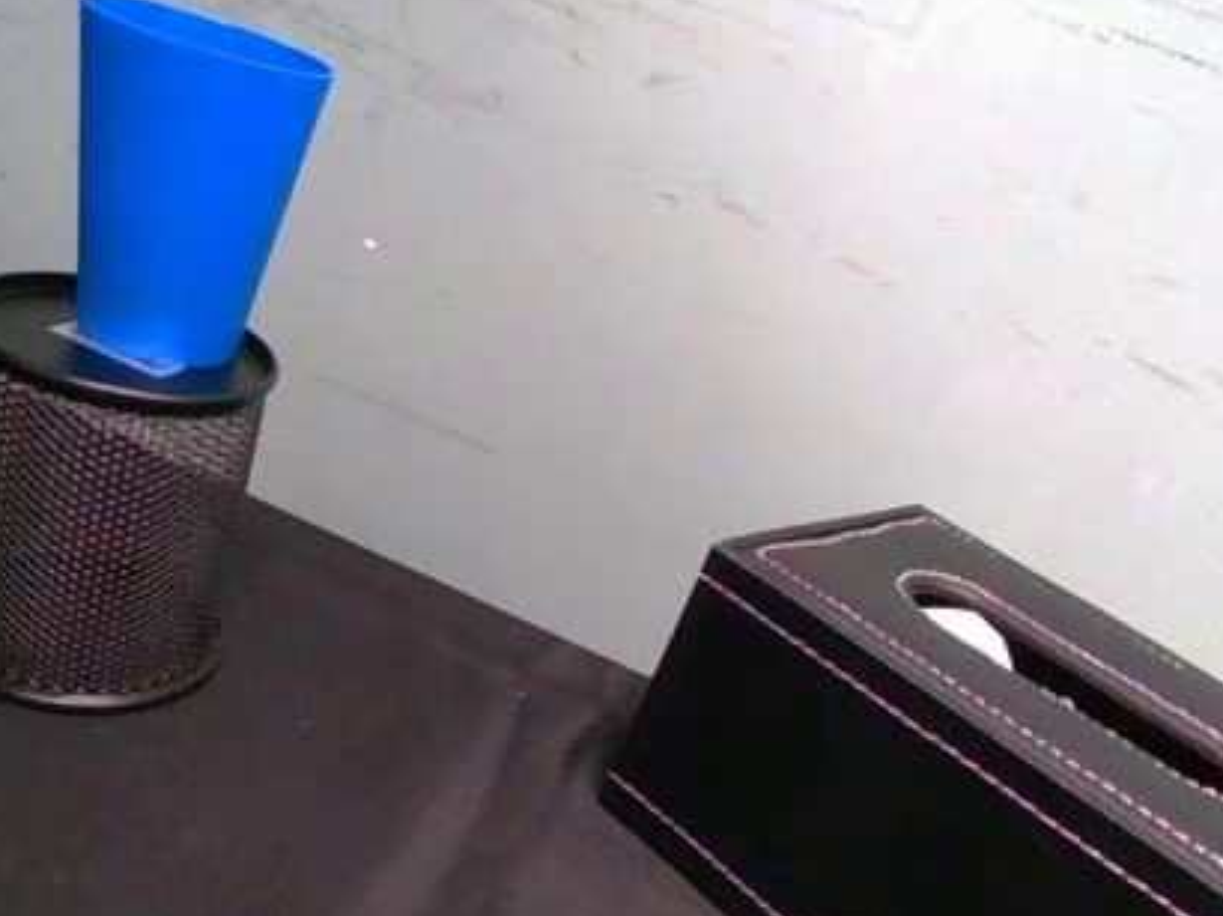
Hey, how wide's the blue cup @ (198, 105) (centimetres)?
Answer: 5.1
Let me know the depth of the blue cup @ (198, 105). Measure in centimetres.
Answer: 27.5
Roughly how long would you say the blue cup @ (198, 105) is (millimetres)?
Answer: 94
